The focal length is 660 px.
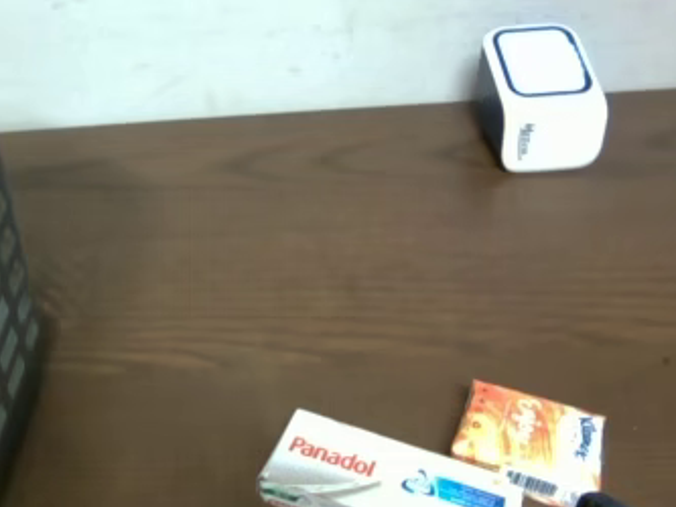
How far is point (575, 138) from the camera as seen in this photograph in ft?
1.903

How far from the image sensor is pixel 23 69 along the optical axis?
623mm

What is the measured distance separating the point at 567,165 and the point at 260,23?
0.304m

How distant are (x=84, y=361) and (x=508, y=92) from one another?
15.78 inches

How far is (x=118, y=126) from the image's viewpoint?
66.3 centimetres

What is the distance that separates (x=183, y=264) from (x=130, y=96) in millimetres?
244

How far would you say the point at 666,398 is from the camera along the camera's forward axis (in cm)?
41.7

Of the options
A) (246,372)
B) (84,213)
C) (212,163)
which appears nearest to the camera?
(246,372)

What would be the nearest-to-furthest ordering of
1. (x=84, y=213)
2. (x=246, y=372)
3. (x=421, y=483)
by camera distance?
(x=421, y=483) → (x=246, y=372) → (x=84, y=213)

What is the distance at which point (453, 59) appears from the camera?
0.672 metres

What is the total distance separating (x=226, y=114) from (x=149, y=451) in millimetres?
400

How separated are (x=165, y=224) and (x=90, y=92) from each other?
202mm

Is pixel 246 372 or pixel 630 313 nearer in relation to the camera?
pixel 246 372

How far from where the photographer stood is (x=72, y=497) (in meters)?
0.347

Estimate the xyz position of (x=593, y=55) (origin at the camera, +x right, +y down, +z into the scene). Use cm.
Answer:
(24.6, -19.2, 68.8)

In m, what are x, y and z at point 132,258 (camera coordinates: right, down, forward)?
(-0.162, 0.004, 0.505)

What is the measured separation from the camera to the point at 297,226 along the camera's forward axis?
540 millimetres

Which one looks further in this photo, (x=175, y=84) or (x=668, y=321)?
(x=175, y=84)

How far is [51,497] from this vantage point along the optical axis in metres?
0.346

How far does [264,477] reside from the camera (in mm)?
341

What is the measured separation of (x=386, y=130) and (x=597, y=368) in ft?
1.031

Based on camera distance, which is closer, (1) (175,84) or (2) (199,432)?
(2) (199,432)

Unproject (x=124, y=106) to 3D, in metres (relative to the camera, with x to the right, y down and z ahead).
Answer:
(-0.217, -0.149, 0.658)
